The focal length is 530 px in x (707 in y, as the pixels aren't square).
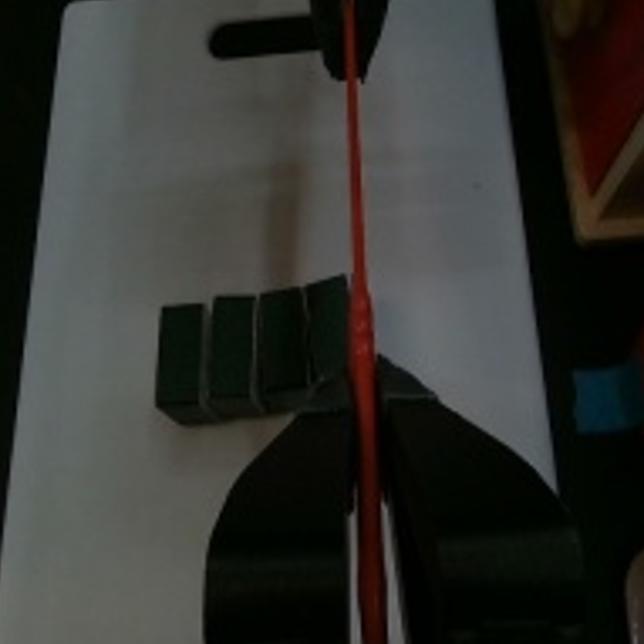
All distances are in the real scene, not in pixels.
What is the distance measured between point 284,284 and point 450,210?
99 mm

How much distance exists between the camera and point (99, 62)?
0.353 meters

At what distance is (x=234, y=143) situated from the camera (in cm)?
32.6

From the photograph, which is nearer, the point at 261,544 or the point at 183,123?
the point at 261,544

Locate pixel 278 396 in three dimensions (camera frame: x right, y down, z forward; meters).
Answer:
(-0.021, 0.026, 0.249)

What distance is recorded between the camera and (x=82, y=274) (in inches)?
12.30

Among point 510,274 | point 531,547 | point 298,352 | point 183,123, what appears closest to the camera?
point 531,547

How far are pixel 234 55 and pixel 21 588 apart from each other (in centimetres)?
26.0

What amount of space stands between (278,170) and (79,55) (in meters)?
0.156

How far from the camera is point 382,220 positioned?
302mm

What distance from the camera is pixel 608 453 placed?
0.838ft

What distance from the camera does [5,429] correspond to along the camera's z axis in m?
0.291

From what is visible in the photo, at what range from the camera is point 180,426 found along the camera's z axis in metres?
0.282

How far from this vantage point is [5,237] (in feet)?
1.066

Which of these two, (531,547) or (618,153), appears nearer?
(531,547)

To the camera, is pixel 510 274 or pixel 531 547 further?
pixel 510 274

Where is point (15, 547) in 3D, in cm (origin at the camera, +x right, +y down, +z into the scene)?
(-15.8, 8.7, 27.3)

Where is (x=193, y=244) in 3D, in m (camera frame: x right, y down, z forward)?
(-0.075, -0.034, 0.310)

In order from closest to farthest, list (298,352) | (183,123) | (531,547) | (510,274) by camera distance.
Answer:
(531,547) < (298,352) < (510,274) < (183,123)

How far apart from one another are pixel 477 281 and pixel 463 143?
0.219 feet

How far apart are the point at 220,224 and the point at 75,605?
16.9cm

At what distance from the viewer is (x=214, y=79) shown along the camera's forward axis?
1.116ft

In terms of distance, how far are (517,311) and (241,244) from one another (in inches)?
6.17
